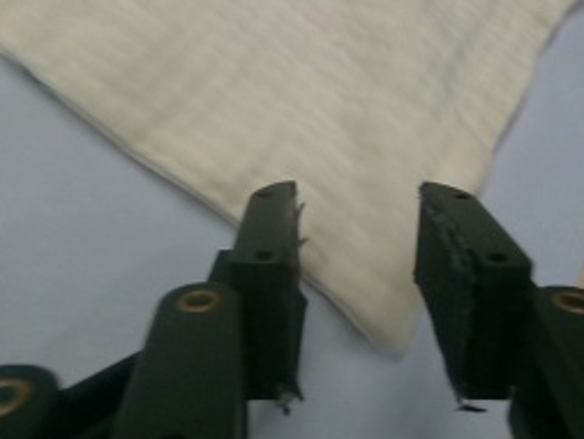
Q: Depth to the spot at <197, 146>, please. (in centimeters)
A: 14.3
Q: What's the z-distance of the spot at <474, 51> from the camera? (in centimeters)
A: 17.0
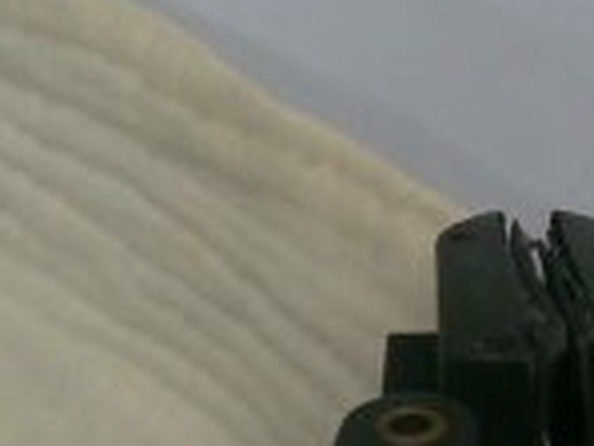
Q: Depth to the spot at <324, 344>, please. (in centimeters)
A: 15.8
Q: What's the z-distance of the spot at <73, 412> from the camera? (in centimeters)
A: 16.2
